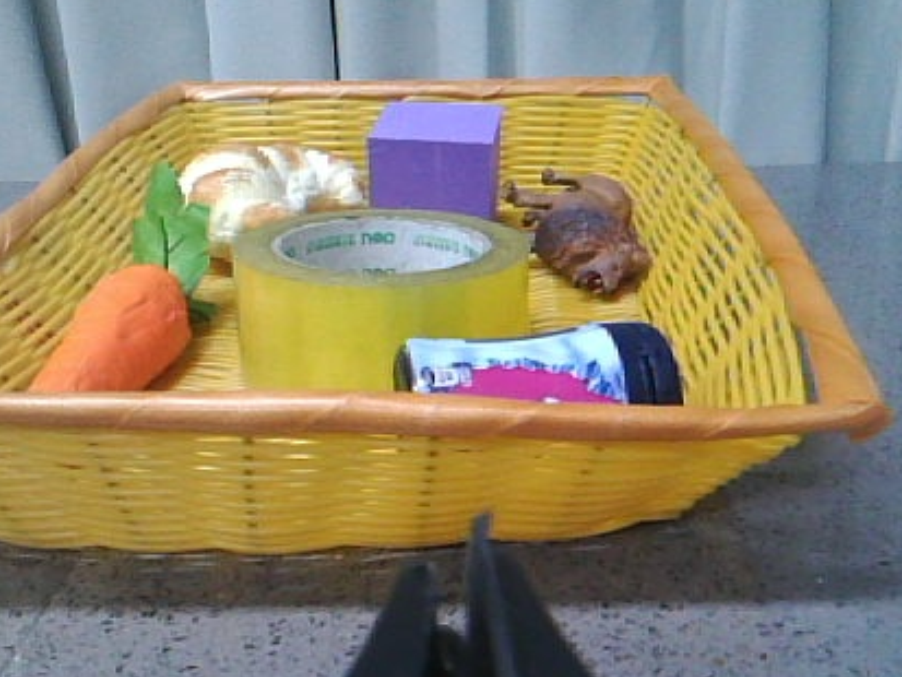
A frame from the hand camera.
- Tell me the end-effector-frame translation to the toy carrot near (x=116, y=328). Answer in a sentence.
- In the gripper's frame, the offset from the fingertips to the toy carrot near (x=116, y=328) is 0.12 m left, 0.06 m down and 0.26 m forward.
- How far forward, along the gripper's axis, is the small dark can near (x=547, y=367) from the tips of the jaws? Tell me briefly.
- 0.19 m along the approach axis.
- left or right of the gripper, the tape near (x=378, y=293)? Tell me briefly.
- Left for the tape near (x=378, y=293).
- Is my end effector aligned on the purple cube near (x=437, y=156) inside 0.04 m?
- Yes
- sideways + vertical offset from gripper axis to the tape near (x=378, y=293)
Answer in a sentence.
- The alignment correction needed for the tape near (x=378, y=293) in the tool frame is 0.03 m left and 0.04 m down.
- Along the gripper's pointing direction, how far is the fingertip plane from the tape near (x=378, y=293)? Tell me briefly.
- Around 0.24 m to go.
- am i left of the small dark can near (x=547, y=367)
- Yes
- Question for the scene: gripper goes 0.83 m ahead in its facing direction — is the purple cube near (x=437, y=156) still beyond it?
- No
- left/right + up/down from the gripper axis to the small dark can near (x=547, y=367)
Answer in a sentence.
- Move the gripper 0.03 m right and 0.04 m down.
